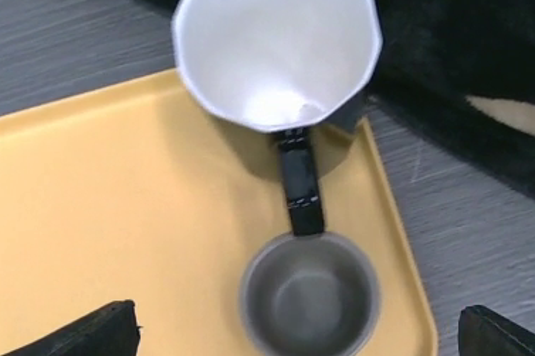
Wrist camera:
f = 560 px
which direction does the tiny grey cup at pixel (308, 299) need to be dragged to reach the square yellow tray at pixel (3, 227), right or left?
left
I'm curious, is the tiny grey cup at pixel (308, 299) wider than 10 cm? (yes/no)
no
To be placed on the tiny grey cup at pixel (308, 299), does the square yellow tray at pixel (3, 227) have to go down or up in the frame?
down
